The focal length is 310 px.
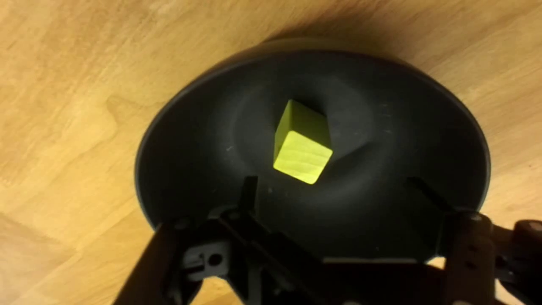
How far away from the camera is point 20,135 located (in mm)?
220

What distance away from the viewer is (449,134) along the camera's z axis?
15.3cm

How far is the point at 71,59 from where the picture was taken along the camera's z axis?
18.2 centimetres

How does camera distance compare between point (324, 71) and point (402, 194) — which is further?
point (402, 194)

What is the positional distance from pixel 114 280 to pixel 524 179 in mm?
398

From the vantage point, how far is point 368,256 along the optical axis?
21.3 centimetres

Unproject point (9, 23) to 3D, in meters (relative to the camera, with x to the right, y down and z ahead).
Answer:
(-0.144, -0.072, 0.170)

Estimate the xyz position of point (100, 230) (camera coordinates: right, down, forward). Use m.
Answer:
(-0.160, 0.071, 0.288)

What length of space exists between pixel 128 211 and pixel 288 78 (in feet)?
0.61

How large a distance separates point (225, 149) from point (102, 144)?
0.296 feet

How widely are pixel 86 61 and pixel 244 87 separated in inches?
3.71

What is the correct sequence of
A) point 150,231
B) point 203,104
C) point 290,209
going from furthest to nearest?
1. point 150,231
2. point 290,209
3. point 203,104

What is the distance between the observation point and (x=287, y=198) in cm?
24.0

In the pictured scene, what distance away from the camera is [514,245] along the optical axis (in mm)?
112

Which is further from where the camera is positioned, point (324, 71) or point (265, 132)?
point (265, 132)

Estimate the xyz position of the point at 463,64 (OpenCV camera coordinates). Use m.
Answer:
(0.107, -0.051, 0.175)

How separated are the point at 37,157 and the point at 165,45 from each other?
145 millimetres

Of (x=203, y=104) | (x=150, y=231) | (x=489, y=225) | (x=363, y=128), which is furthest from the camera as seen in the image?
(x=150, y=231)

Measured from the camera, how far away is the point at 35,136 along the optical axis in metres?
0.22

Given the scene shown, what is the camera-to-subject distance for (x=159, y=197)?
0.17 meters

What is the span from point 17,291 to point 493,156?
0.51 meters

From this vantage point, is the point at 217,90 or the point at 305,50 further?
the point at 217,90

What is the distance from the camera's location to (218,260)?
0.12m
